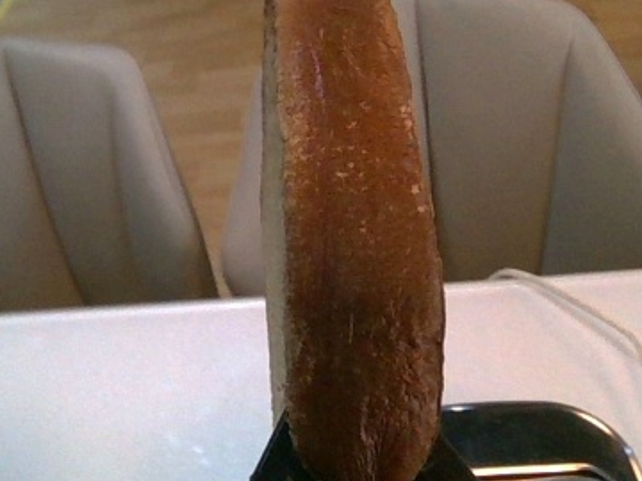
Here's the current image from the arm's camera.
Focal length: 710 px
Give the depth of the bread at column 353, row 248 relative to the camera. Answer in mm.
I'd say 82 millimetres.
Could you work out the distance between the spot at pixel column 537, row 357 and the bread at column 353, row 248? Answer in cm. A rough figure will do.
I get 58 centimetres.
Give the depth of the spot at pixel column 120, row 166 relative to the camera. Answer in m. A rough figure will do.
About 0.83 metres from the camera.
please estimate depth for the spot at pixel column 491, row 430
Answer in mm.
371 millimetres from the camera.
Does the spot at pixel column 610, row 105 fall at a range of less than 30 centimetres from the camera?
nope
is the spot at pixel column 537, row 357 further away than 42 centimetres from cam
yep
